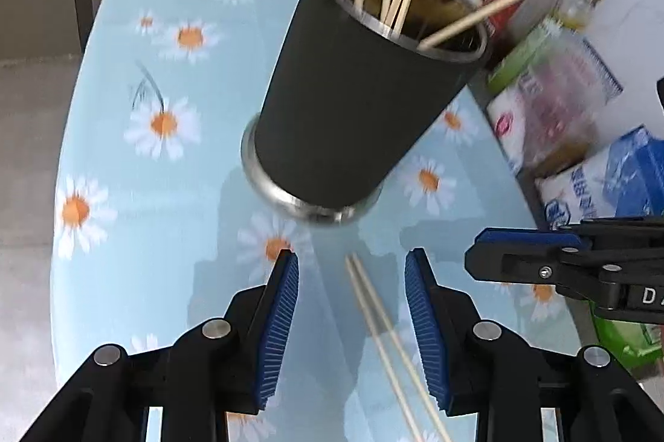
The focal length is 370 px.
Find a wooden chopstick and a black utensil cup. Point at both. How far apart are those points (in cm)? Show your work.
Wooden chopstick: at (357, 263), depth ≈ 26.9 cm
Black utensil cup: at (353, 94), depth ≈ 18.0 cm
Difference in the image plane ≈ 10.6 cm
Depth difference = 26.9 - 18.0 = 8.9 cm
Total distance = sqrt(difference in the image plane^2 + depth difference^2) = sqrt(10.6^2 + 8.9^2) = 13.8 cm
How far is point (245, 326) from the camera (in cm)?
8.3
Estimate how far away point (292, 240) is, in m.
0.26
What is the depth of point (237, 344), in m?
0.08
